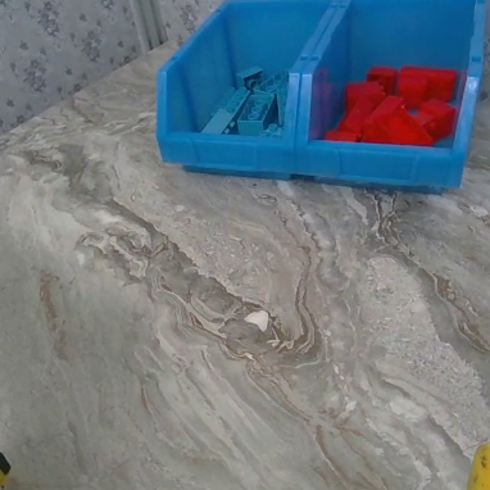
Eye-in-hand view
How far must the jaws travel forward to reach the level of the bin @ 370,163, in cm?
About 40.1 centimeters along the axis.

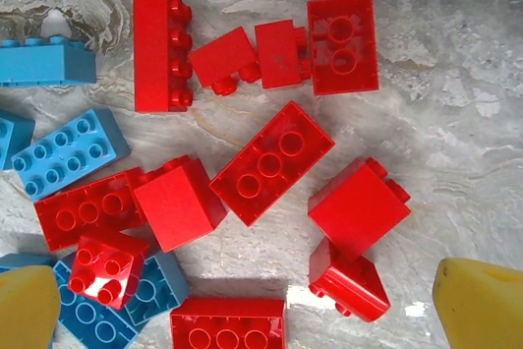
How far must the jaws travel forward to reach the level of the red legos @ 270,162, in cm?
About 10.9 centimeters along the axis.

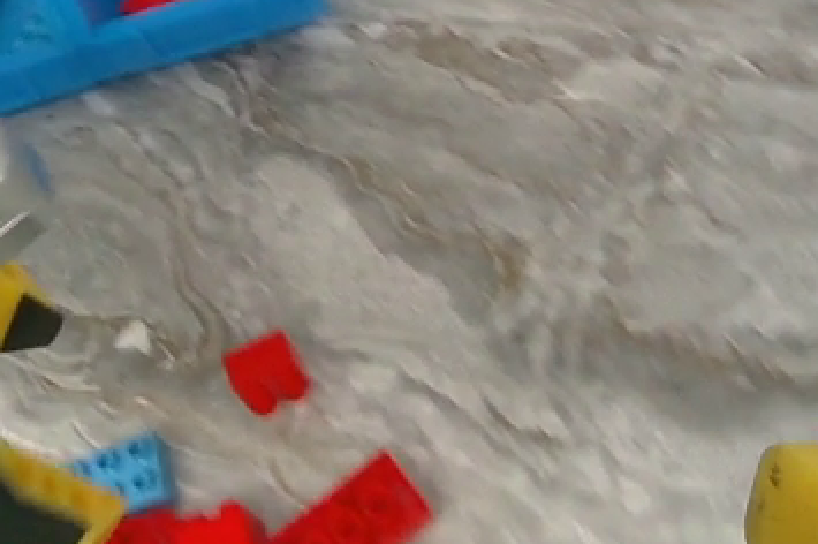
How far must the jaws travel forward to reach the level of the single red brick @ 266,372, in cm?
About 26.6 centimeters along the axis.

